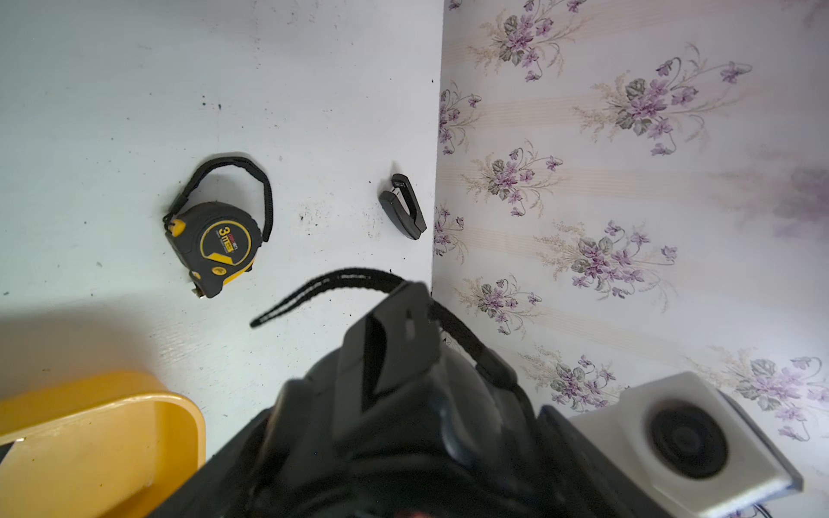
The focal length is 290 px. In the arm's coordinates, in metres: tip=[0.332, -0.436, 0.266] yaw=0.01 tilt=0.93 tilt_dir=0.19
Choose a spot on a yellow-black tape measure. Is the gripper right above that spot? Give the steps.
Yellow-black tape measure: at (214, 236)
Where the gripper would land: (164, 257)
Offset right in the image: about 0.028 m
Offset up in the image: about 0.016 m
Image right, in the arm's axes = (cos(yaw), sin(yaw)) = (cos(0.01), sin(0.01)) = (1.000, 0.010)
Image up, in the arm's axes = (-sin(yaw), cos(yaw)) = (-0.010, 1.000)
Move = offset right * image right + offset up * image up = 0.028 * (1.000, 0.010) + 0.016 * (-0.010, 1.000) = (0.028, 0.016) m
New position = tip + move = (0.332, -0.436) + (0.028, 0.016) = (0.360, -0.420) m
Distance to move = sqrt(0.028^2 + 0.016^2) = 0.032 m
Lined up (within 0.02 m)? 0.032 >= 0.02, so no
